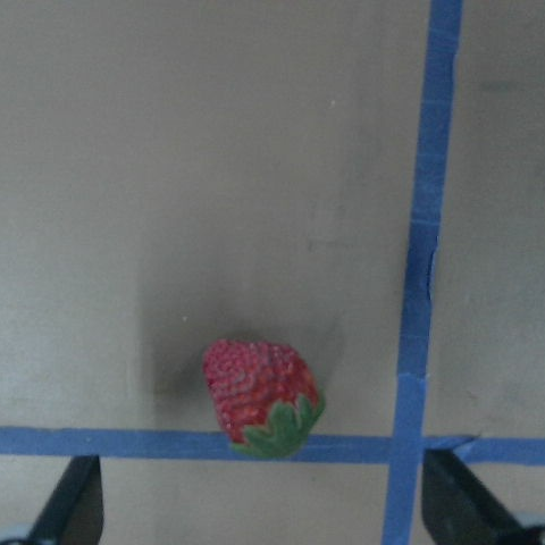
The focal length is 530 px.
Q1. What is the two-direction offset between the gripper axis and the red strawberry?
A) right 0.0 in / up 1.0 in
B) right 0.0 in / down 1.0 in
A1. A

